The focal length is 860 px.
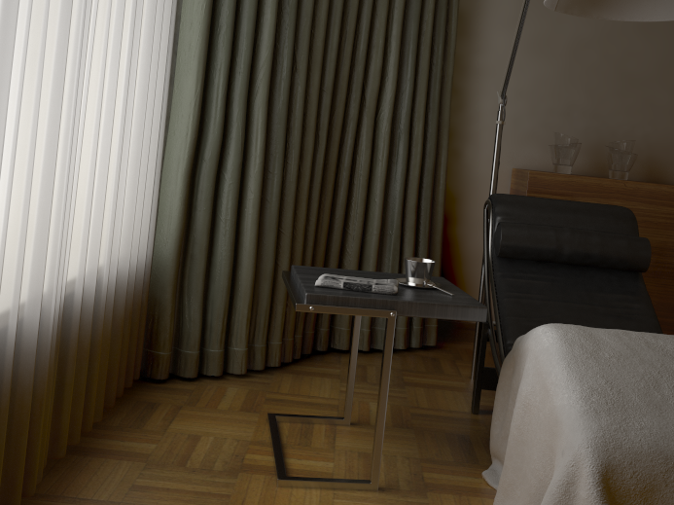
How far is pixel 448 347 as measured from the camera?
4253mm

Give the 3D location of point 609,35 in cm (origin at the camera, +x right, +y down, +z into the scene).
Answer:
(138, -109, 422)

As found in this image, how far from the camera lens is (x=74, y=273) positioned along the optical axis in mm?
2286

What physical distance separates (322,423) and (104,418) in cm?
70

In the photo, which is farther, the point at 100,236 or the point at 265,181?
the point at 265,181

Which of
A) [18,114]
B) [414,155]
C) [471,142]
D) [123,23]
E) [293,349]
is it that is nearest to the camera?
[18,114]

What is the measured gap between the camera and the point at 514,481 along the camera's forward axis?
2.30 m

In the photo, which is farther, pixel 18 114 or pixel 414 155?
pixel 414 155

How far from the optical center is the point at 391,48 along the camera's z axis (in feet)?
12.4

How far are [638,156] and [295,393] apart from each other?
7.25ft

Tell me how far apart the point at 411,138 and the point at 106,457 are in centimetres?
206

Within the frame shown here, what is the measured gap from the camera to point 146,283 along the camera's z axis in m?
3.05

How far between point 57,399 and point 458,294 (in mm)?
1157

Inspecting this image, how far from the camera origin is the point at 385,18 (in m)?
3.70

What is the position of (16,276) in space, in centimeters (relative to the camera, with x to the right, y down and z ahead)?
(-67, 5, 184)

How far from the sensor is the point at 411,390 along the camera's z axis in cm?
345

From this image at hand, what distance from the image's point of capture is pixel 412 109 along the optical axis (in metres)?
3.93

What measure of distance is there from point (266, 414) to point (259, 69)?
4.12ft

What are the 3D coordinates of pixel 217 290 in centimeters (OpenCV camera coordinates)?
(-45, 14, 327)

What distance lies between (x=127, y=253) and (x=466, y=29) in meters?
2.29

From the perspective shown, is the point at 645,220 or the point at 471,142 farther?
the point at 471,142

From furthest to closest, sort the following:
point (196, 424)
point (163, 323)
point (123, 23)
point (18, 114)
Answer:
1. point (163, 323)
2. point (196, 424)
3. point (123, 23)
4. point (18, 114)

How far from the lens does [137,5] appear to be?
2.49 m
